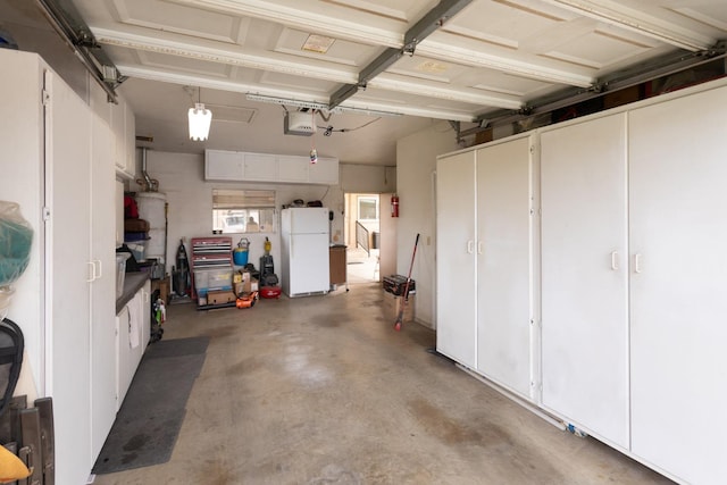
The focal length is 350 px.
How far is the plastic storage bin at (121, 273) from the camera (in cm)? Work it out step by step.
Opposite edges: (124, 252), (117, 299)
Physical size: about 37.6 cm
Size in pixels = sqrt((124 - 117)^2 + (299 - 252)^2) = 48 px
Depth = focal length * physical size / size in pixels = 350 * 37.6 / 48 = 274.2 cm
